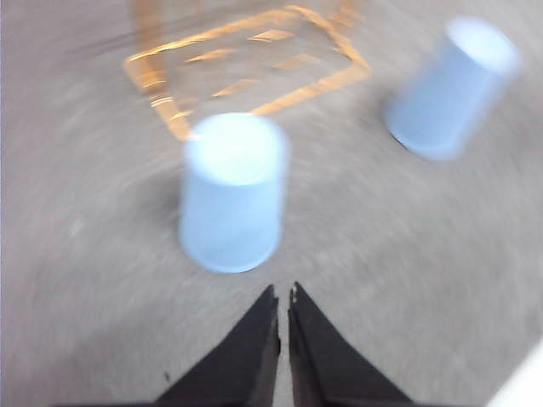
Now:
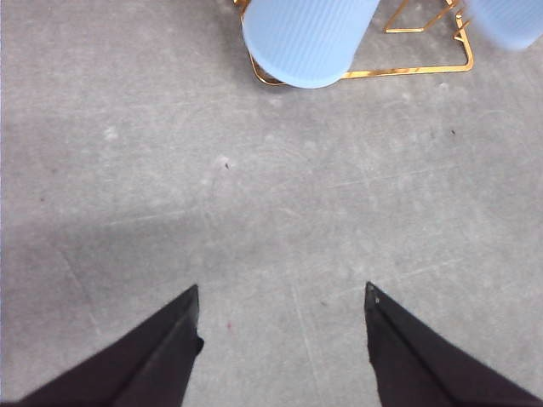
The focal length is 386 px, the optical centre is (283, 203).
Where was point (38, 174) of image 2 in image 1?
[27, 283]
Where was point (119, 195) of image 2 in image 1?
[98, 275]
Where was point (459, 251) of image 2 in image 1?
[406, 209]
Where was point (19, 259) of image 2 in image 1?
[31, 356]
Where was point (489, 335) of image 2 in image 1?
[463, 267]
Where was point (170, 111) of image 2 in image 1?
[120, 195]
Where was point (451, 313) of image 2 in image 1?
[420, 262]
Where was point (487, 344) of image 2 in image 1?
[464, 276]
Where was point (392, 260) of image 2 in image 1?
[351, 238]
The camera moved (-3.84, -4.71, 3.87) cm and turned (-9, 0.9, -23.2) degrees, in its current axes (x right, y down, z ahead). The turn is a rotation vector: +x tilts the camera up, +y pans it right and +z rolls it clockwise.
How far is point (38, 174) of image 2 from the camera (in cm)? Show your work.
Match in image 1: (27, 283)
Lens distortion: small
With the camera's turn undone = (27, 283) rotated by (9, -0.9, 23.2) degrees = (19, 114)
Parallax in y = 114 − 174 = -60 px
Pixels from centre = 114 − 203 = -89 px
Depth = (focal length × move down − pixels from centre × move ahead) ÷ parallax = (386 × (-4.71) − (-89) × 3.87) ÷ (-60) = (-1818.06 − (-344.43)) ÷ (-60) = -1473.63 ÷ (-60) = 24.6 cm
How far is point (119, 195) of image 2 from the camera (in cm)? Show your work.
Match in image 1: (98, 275)
Lens distortion: small
With the camera's turn undone = (98, 275) rotated by (9, -0.9, 23.2) degrees = (90, 136)
Parallax in y = 136 − 195 = -59 px
Pixels from centre = 136 − 203 = -67 px
Depth = (focal length × move down − pixels from centre × move ahead) ÷ parallax = (386 × (-4.71) − (-67) × 3.87) ÷ (-59) = (-1818.06 − (-259.29)) ÷ (-59) = -1558.77 ÷ (-59) = 26.4 cm
